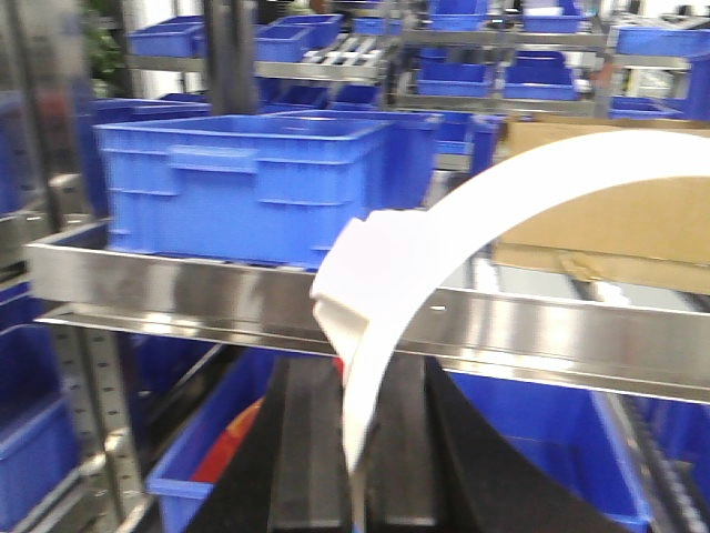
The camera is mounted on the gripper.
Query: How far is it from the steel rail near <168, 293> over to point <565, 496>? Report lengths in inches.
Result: approx. 25.3 inches
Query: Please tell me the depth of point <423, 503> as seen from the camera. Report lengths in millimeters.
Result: approx. 74 millimeters
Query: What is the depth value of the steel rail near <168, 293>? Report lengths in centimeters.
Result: approx. 66.1 centimeters
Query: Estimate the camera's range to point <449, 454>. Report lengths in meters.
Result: approx. 0.076 meters
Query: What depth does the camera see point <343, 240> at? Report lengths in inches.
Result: approx. 4.6 inches
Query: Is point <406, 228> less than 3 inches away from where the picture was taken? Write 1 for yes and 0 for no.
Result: 0
